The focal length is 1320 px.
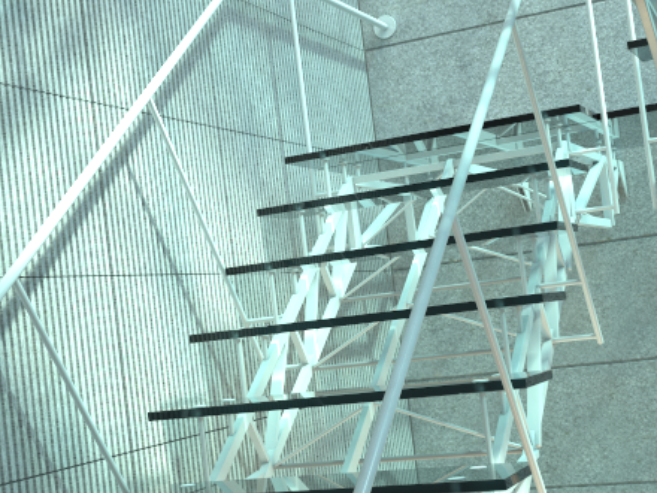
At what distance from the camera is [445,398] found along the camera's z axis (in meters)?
4.74

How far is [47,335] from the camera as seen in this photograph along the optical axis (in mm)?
2553

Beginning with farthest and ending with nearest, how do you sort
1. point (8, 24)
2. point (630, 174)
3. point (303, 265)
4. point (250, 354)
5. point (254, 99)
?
point (630, 174), point (254, 99), point (250, 354), point (303, 265), point (8, 24)

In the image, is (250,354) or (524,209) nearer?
(250,354)

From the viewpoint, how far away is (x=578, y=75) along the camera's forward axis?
4.59 meters

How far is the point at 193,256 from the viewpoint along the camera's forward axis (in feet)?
11.1

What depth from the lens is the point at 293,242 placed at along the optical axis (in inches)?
158

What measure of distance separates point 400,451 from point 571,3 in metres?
1.64

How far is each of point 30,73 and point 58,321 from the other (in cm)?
54

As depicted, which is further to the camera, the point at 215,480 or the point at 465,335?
the point at 465,335

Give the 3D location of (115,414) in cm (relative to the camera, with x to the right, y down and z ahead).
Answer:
(-48, 38, 294)

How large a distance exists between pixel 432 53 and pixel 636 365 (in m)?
1.29

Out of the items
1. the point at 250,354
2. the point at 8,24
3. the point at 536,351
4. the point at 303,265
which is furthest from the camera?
the point at 250,354

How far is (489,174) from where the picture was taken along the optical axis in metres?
3.31

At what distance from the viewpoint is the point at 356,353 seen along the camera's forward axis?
14.4 feet

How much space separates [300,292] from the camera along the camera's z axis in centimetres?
345

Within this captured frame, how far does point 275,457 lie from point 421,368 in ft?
5.50

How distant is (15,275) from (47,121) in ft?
1.59

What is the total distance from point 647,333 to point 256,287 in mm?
1485

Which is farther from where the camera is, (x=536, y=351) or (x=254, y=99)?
(x=254, y=99)

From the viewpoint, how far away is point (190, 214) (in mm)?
3404

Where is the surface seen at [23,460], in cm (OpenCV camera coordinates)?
(-61, 43, 259)

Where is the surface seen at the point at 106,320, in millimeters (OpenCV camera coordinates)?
(-499, 167, 2949)
